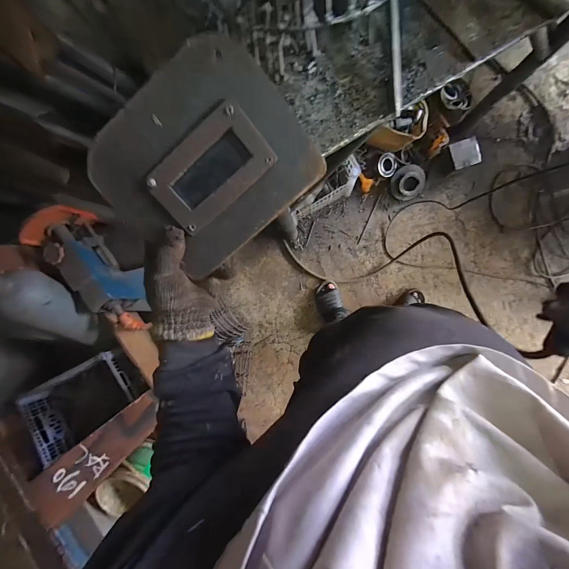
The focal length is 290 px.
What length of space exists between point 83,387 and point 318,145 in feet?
4.49

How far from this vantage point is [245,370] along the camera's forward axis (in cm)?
123.1

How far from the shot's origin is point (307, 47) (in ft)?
1.20

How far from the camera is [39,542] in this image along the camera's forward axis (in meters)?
0.62

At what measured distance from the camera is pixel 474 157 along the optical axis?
108.1 centimetres

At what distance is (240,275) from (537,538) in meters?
1.23

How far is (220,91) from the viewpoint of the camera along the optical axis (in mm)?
297

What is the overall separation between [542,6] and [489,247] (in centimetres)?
101.7

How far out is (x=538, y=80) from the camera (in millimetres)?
1125

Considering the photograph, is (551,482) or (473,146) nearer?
(551,482)

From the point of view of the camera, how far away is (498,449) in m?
0.18

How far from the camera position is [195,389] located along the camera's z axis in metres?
0.34

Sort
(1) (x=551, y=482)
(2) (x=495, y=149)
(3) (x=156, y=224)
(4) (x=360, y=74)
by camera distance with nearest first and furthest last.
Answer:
1. (1) (x=551, y=482)
2. (3) (x=156, y=224)
3. (4) (x=360, y=74)
4. (2) (x=495, y=149)

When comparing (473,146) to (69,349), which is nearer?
(473,146)

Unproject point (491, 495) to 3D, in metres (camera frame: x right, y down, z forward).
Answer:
(0.111, 0.113, 0.154)

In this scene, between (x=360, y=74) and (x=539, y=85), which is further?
(x=539, y=85)

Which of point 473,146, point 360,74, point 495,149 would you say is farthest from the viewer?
point 495,149

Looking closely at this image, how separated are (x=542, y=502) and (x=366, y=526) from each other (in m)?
0.11

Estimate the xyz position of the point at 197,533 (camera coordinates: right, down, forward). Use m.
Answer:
(-0.052, 0.150, 0.172)

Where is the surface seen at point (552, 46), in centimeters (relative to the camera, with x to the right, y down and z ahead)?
(62.8, -55.7, 67.2)

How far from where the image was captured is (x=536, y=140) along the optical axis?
3.686 feet

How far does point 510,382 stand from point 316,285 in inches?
41.90

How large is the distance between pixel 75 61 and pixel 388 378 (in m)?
1.23
